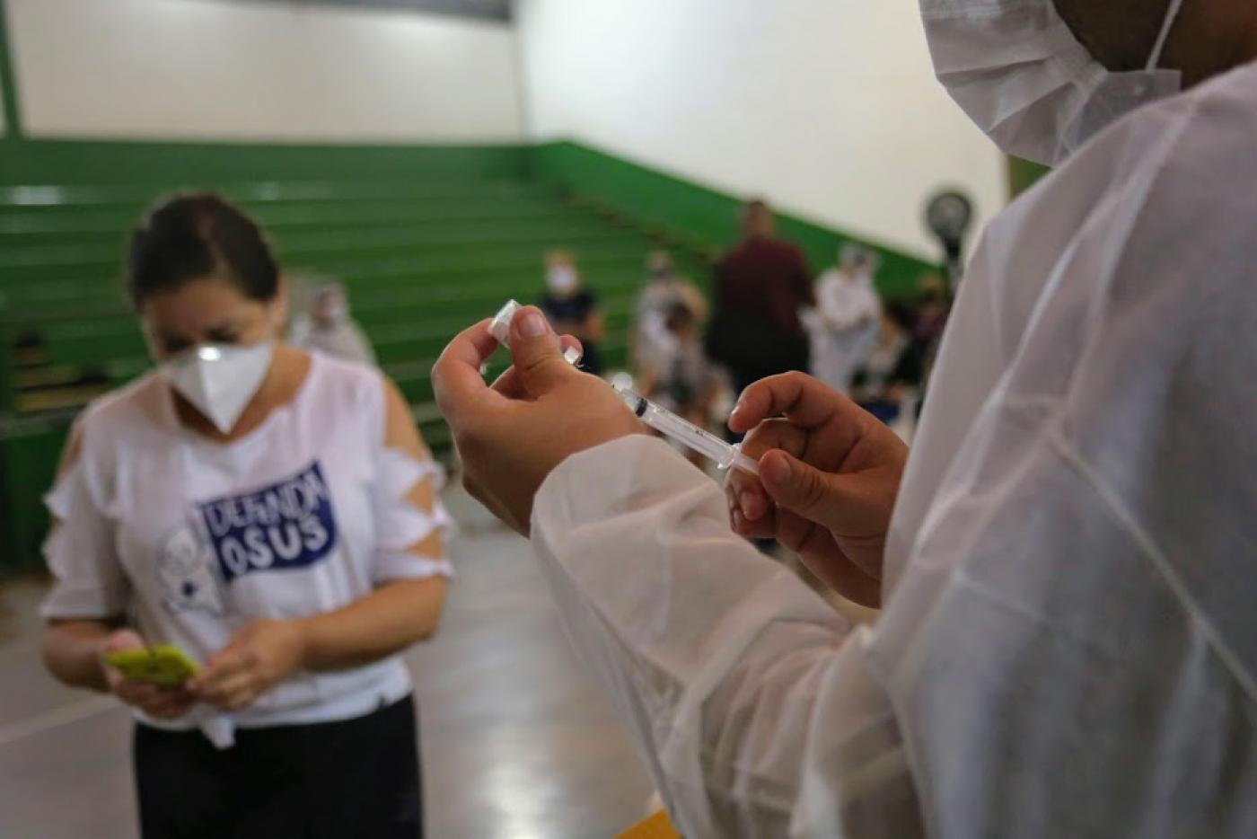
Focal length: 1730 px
Question: How far do you reckon the green smartphone at pixel column 153, row 665 is from the white face mask at pixel column 220, row 379 (m)?
Answer: 0.42

Question: Which is closer to the camera if you compare the spot at pixel column 1228, row 401 and the green smartphone?
Answer: spot at pixel column 1228, row 401

Question: Give me the range from the camera to the white face mask at pixel column 220, row 379. Give it in m.
Answer: 2.44

Question: closer one? the spot at pixel column 295, row 475 / the spot at pixel column 1083, row 228
Answer: spot at pixel column 1083, row 228

Question: At what distance from the camera does the spot at pixel column 1155, row 584 appear (m)?
Answer: 1.34

Question: how far the spot at pixel column 1155, row 584 from the spot at pixel column 1083, row 228
Give it in m.
Answer: 0.29

Question: Between the spot at pixel column 295, row 475 and the spot at pixel column 1228, row 401, how far is it (m)?
Answer: 1.44

